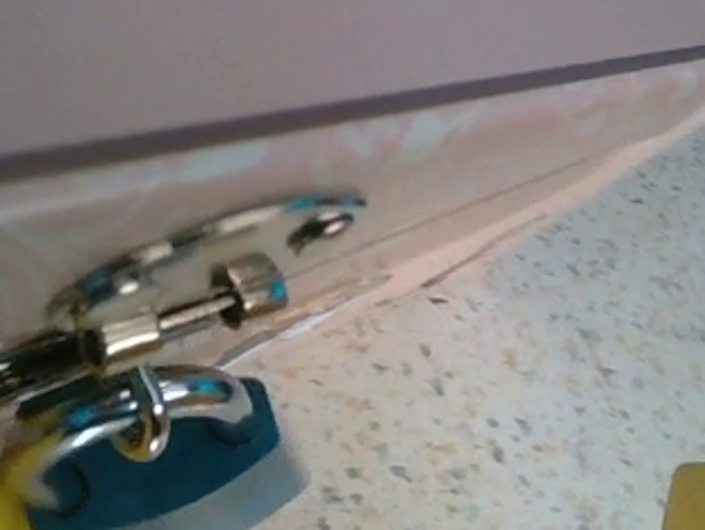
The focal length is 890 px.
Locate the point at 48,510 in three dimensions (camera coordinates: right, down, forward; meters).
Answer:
(-0.026, 0.021, 0.079)

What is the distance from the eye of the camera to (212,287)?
71 mm

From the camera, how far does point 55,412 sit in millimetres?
71

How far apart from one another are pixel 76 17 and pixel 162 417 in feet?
0.12

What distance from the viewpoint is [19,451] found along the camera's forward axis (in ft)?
0.24

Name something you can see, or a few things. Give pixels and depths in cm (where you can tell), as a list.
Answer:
- pink tin [303, 26]
- hasp [178, 303]: 7.0 cm
- padlock [162, 462]

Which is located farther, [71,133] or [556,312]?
[556,312]

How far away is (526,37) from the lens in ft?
0.24

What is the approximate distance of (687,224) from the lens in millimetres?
243

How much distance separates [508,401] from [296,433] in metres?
0.05

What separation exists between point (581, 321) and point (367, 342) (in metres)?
0.06

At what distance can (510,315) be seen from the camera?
0.18m

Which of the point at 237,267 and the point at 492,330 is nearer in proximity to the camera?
the point at 237,267

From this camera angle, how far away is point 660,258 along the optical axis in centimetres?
22.7

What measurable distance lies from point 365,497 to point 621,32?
0.09 meters

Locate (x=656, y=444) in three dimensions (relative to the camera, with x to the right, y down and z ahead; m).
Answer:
(0.065, 0.038, 0.193)

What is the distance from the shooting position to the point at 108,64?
50 mm

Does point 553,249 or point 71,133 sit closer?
point 71,133
